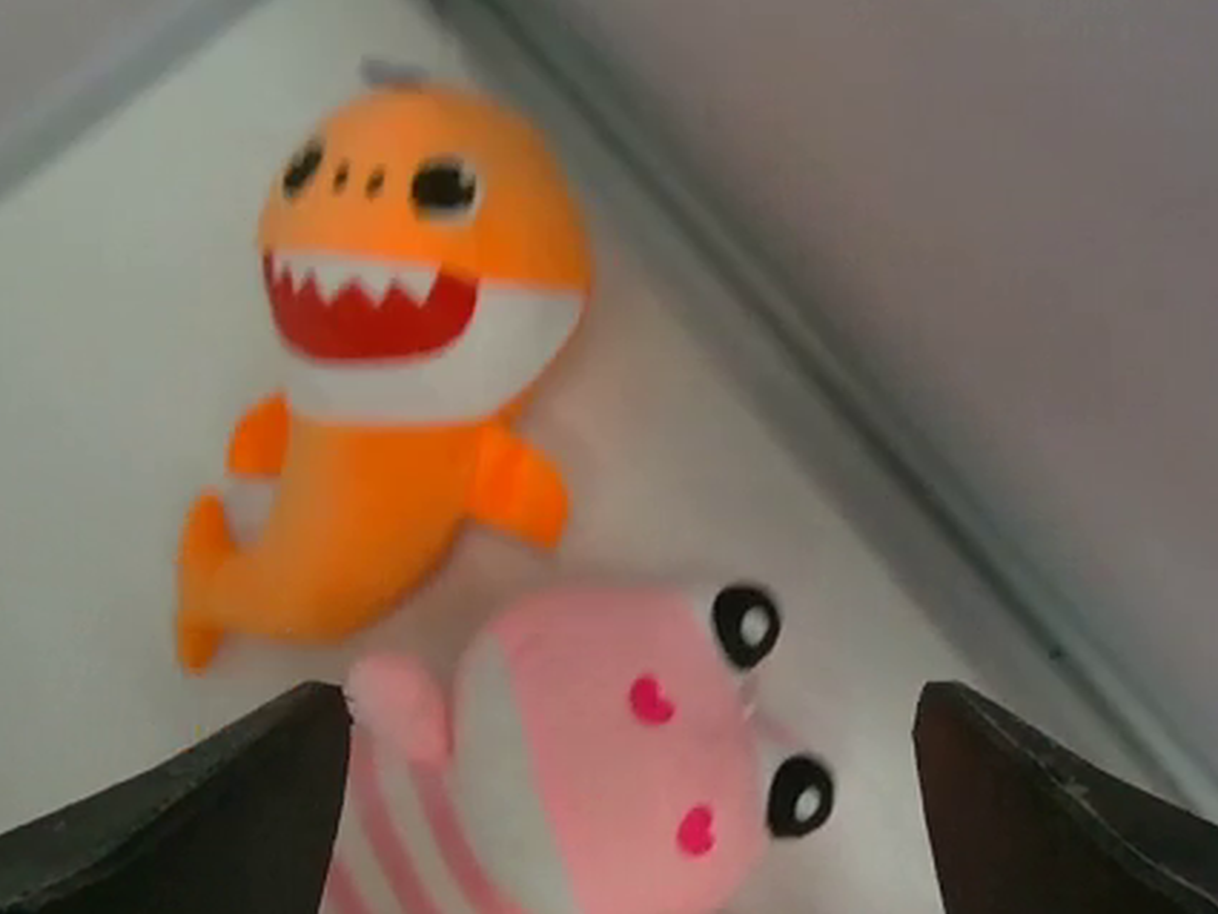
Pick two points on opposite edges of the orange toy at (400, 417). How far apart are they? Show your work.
Real size: about 18.9 cm
Edge pixels: (346, 634), (480, 98)
Size in pixels = sqrt((480 - 346)^2 + (634 - 98)^2) = 552 px
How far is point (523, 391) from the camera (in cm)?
37.9
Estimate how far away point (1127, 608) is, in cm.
38.4
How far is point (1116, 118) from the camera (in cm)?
22.4
